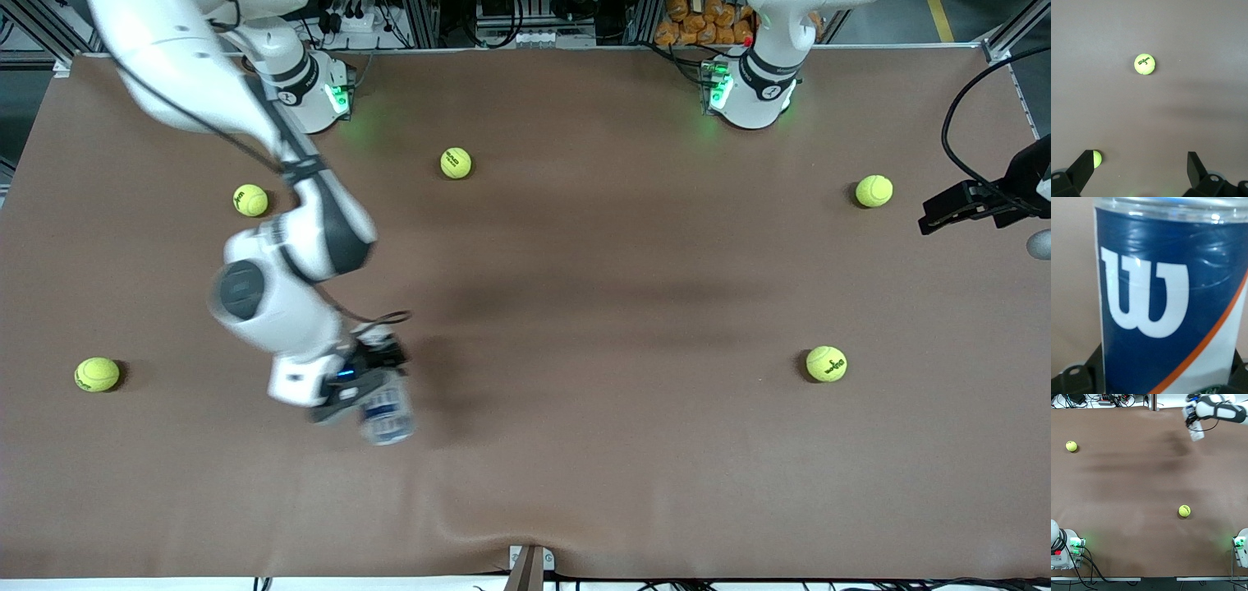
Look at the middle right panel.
To be aimed dead at the can at [1176, 290], I should move in my camera view up.
The camera is separated from the can at [1176, 290] by 95 mm.
The off-center distance of the can at [1176, 290] from the gripper centerline is 8 mm to the right.
